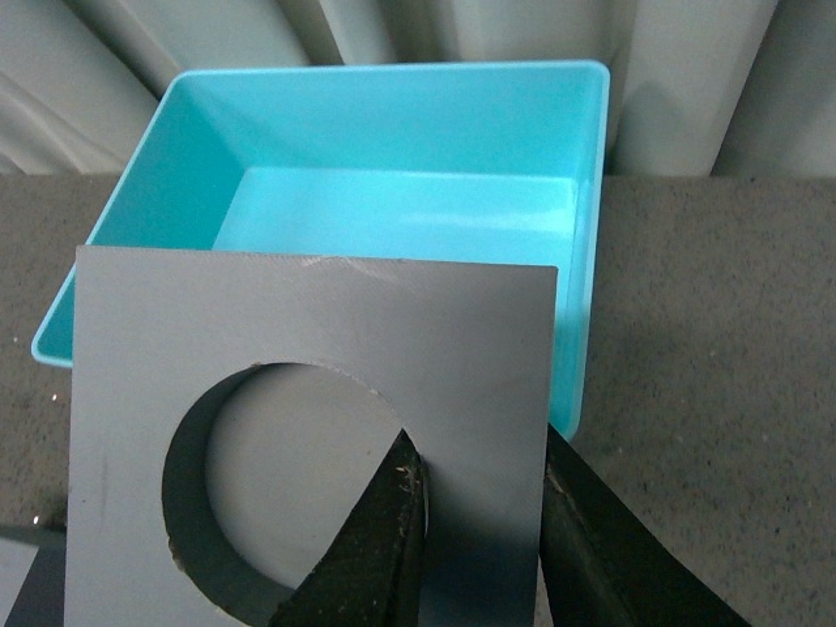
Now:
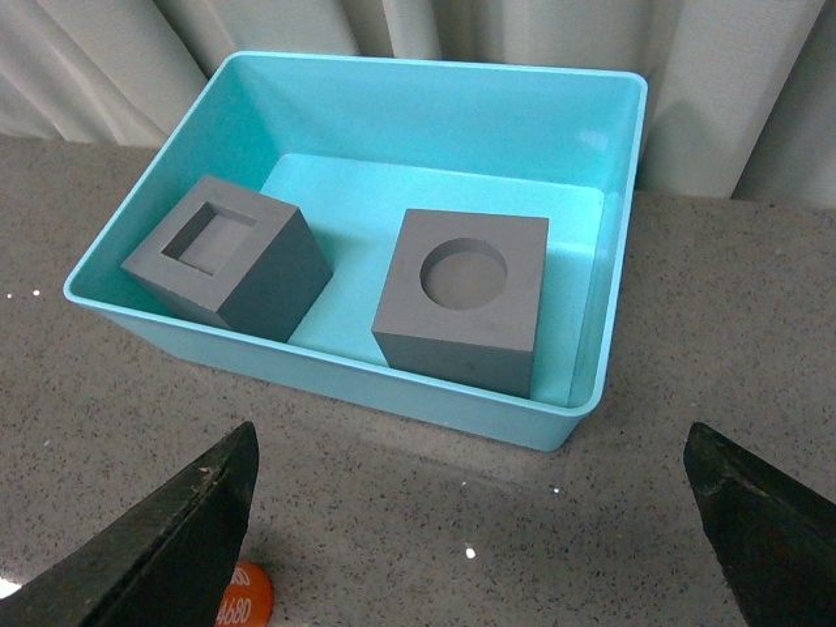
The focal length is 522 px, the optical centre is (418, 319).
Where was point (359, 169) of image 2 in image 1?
[326, 178]
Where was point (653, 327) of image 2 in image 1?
[638, 322]
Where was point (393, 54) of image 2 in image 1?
[342, 56]
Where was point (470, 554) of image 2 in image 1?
hidden
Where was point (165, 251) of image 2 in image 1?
hidden
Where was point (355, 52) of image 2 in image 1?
[304, 60]
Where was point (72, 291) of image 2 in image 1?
[40, 350]
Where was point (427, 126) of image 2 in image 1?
[389, 130]
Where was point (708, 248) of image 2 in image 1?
[689, 232]
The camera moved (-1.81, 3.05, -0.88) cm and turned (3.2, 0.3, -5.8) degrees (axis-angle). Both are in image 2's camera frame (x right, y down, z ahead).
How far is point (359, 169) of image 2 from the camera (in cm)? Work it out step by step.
Match in image 1: (326, 178)
Lens distortion: small
With the camera's turn undone = (326, 178) rotated by (-3.2, -0.3, 5.8) degrees = (338, 200)
Shift in y = 200 - 169 = 31 px
Pixels from centre = 200 - 319 = -119 px
Depth = (focal length * move down - pixels from centre * move ahead) / shift = (522 * 3.05 - (-119) * (-0.88)) / 31 = (1592.1 - 104.72) / 31 = 1487.38 / 31 = 48.0 cm
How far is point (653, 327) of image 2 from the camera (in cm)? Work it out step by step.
Match in image 1: (638, 322)
Lens distortion: small
With the camera's turn undone = (638, 322) rotated by (-3.2, -0.3, 5.8) degrees = (633, 373)
Shift in y = 373 - 327 = 46 px
Pixels from centre = 373 - 319 = 54 px
Depth = (focal length * move down - pixels from centre * move ahead) / shift = (522 * 3.05 - 54 * (-0.88)) / 46 = (1592.1 - (-47.52)) / 46 = 1639.62 / 46 = 35.6 cm
